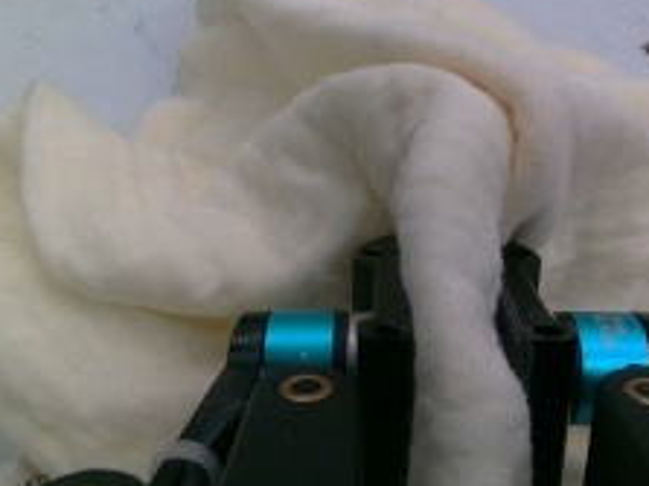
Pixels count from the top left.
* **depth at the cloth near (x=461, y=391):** 3.1 inches
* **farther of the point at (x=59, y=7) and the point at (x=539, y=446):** the point at (x=59, y=7)
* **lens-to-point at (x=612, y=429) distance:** 2.6 inches
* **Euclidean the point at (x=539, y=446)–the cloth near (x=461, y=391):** 0.5 inches
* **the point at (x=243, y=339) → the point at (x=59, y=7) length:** 5.6 inches
